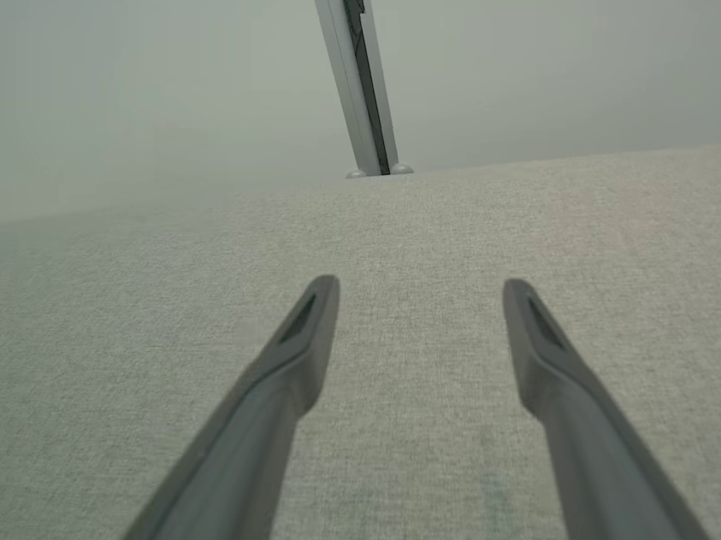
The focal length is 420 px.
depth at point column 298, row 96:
0.660m
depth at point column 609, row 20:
0.506m
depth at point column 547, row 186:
0.309m
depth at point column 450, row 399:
0.178m
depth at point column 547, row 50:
0.546m
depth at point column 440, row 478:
0.154m
